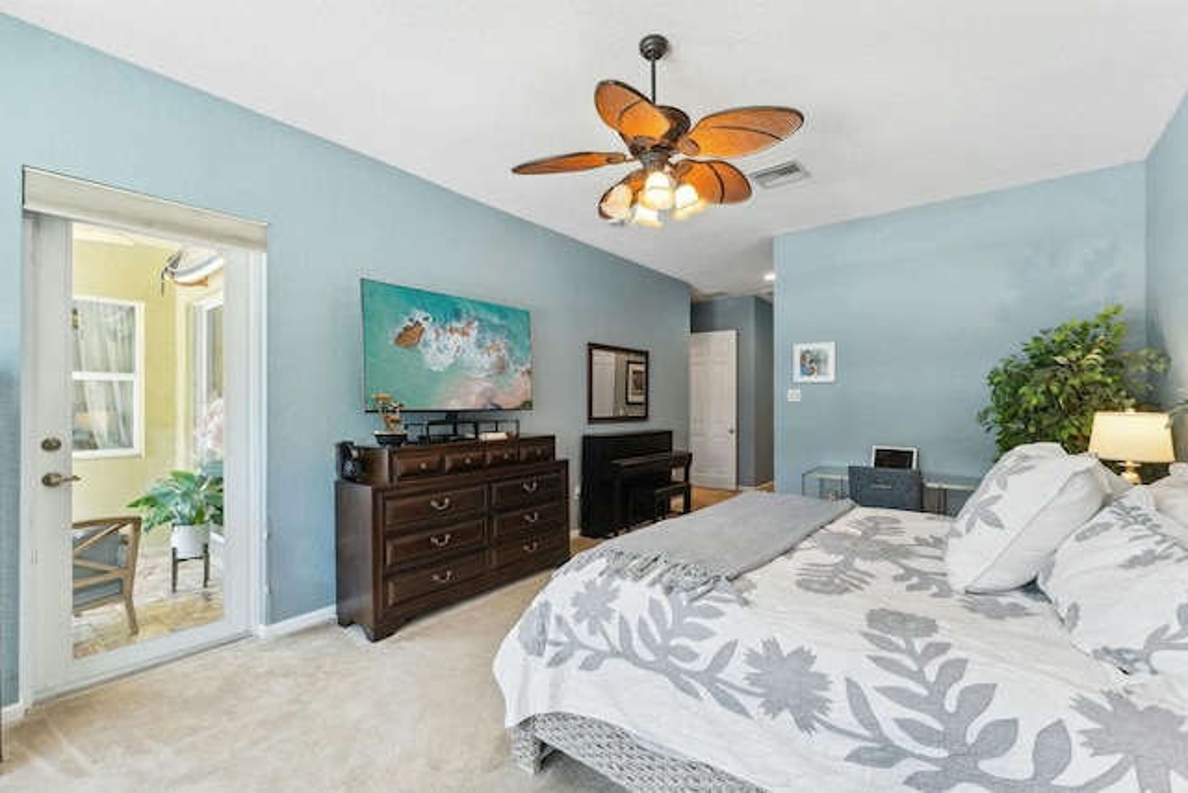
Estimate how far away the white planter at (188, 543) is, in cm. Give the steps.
Endpoints: (171, 540), (209, 540)
Real span ≈ 19.5 cm
Apparent span = 209 − 171 = 38 px
Focal length ≈ 530 px
Distance = focal length × real span ÷ apparent span = 530 × 19.5 ÷ 38 = 272.0 cm
